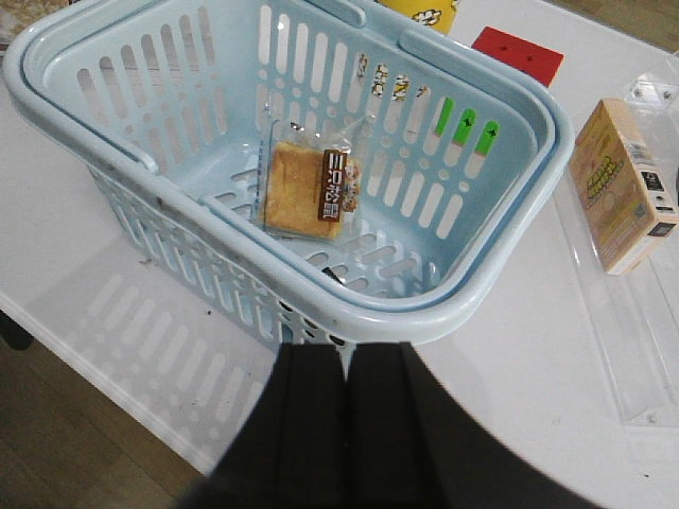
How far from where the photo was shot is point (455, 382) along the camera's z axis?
420 millimetres

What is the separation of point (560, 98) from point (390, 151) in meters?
0.325

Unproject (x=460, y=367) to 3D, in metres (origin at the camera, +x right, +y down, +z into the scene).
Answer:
(0.102, 0.102, 0.428)

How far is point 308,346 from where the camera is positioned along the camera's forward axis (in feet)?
0.361

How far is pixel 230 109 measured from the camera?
50.1 centimetres

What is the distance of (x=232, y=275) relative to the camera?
0.337 metres

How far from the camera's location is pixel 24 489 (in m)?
1.023

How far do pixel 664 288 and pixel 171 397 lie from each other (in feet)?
1.479

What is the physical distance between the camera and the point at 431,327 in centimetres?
23.9

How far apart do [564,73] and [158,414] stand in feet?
2.036

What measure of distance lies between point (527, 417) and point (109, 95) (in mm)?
397

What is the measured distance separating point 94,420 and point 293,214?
2.980 ft

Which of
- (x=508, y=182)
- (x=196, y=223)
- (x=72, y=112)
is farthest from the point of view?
(x=508, y=182)

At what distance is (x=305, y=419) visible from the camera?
3.43 inches

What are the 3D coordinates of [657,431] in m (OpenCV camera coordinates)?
(0.252, 0.149, 0.414)

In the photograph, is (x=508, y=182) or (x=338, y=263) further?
(x=338, y=263)

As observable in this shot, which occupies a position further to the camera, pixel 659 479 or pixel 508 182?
pixel 659 479

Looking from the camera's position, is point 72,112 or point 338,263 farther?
point 338,263

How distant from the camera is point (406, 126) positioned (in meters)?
0.416

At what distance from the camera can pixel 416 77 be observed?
1.261ft

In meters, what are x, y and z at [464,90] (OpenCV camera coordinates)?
(0.090, -0.106, 0.368)

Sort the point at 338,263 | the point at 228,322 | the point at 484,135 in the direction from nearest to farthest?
the point at 484,135
the point at 228,322
the point at 338,263

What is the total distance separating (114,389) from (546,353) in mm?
347
